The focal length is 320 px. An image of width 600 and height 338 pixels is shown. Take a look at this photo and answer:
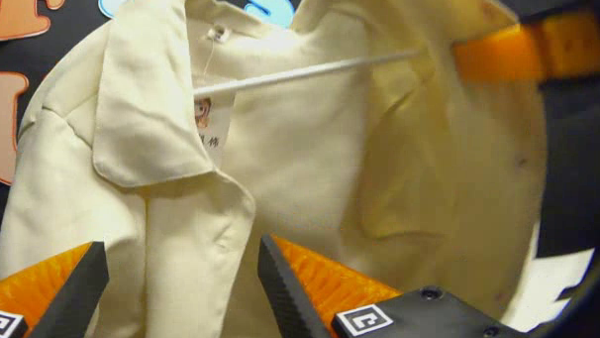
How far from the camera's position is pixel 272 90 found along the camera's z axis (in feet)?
0.73

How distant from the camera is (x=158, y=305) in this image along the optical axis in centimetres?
17.4

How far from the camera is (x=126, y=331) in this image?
0.584 ft

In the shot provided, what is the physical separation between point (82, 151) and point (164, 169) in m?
0.05

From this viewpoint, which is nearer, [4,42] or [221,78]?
[221,78]

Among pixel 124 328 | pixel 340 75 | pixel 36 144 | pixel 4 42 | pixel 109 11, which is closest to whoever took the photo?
pixel 36 144

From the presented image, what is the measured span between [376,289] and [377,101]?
7.00 inches

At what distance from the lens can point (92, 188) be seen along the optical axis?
0.16 meters

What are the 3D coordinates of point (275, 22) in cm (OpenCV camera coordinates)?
(-4.8, -47.9, 83.8)

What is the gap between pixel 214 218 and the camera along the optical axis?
0.20 meters

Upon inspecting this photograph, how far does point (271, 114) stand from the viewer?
0.22m

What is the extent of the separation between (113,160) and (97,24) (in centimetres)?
72.7

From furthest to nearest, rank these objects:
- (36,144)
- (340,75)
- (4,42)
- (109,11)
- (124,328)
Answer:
(109,11) > (4,42) > (340,75) > (124,328) > (36,144)

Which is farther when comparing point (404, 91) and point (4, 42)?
point (4, 42)

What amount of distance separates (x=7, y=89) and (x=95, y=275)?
72.6cm

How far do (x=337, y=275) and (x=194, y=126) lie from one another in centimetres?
12.8

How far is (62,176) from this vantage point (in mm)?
149

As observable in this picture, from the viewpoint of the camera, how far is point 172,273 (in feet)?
0.59

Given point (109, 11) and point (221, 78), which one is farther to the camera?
point (109, 11)

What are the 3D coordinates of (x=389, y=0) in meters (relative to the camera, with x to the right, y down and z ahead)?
(0.083, -0.139, 0.214)

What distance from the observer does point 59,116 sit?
155 mm

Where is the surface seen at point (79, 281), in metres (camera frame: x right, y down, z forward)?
(-0.076, 0.056, 0.094)

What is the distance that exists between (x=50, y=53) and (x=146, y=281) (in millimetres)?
731
